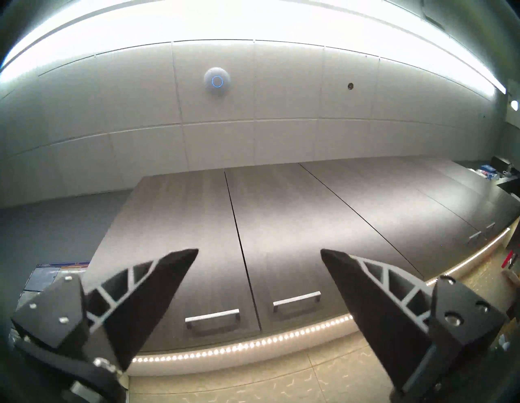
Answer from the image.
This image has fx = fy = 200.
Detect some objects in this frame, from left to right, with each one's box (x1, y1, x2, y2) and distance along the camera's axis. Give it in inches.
1. dark wood wall cabinet: [83, 157, 520, 352]; 25.1 in
2. white round ceiling device: [204, 67, 231, 95]; 57.9 in

